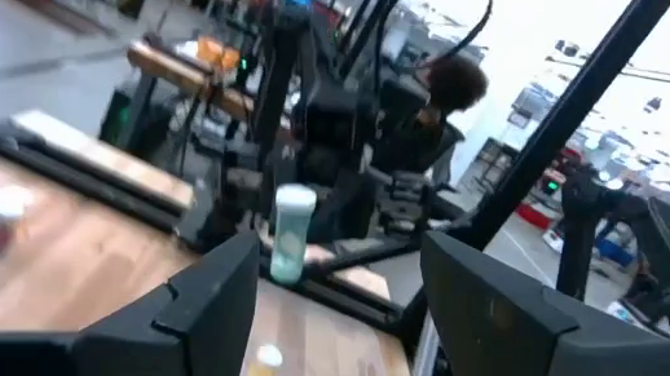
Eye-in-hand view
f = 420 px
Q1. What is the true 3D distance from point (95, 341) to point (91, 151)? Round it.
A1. 78 centimetres.

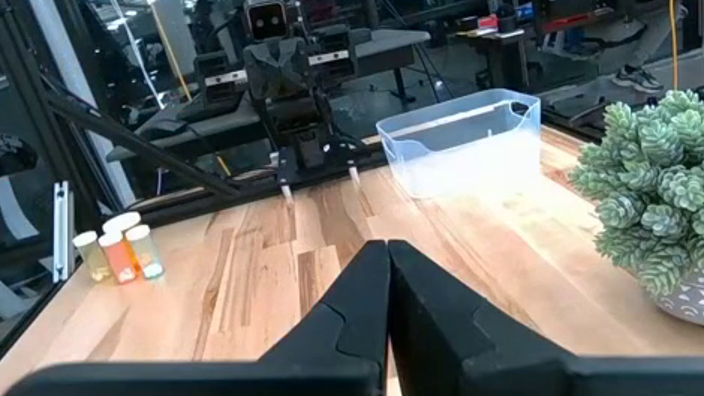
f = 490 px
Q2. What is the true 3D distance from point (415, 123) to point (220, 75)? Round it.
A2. 31 centimetres.

